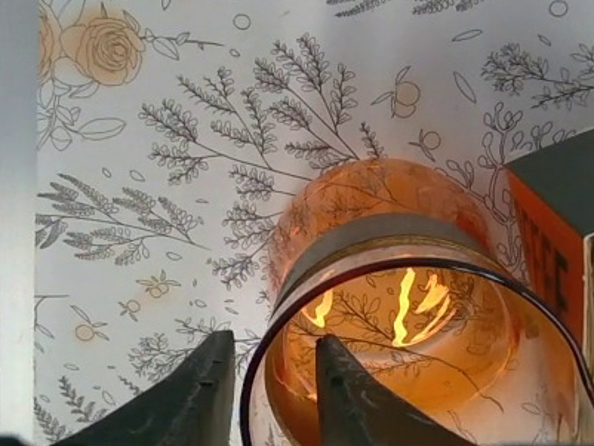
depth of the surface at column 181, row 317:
253 millimeters
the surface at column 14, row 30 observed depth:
245 millimeters
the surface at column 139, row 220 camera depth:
246 millimeters
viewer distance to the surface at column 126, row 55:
234 millimeters
